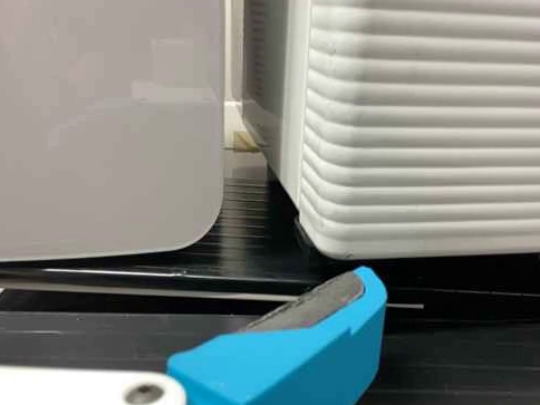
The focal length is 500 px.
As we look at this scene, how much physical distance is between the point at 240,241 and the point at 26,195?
5.13 inches

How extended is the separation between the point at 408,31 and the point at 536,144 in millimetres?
85

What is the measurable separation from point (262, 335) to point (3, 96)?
210 mm

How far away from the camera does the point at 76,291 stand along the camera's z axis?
30.1 centimetres

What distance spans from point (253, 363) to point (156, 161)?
0.201 meters

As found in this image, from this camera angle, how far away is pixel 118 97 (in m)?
0.260

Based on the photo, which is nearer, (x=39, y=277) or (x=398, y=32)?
(x=398, y=32)

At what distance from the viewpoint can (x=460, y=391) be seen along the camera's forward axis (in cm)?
22.4

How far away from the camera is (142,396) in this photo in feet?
0.251

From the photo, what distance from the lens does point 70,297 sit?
0.306 metres

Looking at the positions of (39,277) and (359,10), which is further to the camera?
(39,277)

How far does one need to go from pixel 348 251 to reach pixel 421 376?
0.068 metres

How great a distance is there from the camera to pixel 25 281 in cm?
29.3

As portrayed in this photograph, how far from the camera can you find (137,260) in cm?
30.6

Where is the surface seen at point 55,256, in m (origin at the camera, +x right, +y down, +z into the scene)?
(-0.120, 0.030, 0.291)

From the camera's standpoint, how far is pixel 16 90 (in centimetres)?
25.2

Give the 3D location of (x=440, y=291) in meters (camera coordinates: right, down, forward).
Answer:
(0.100, 0.052, 0.288)

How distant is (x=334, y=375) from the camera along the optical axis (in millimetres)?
106

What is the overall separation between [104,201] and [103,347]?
0.079m

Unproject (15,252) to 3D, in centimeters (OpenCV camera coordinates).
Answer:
(-14.0, 2.8, 28.7)
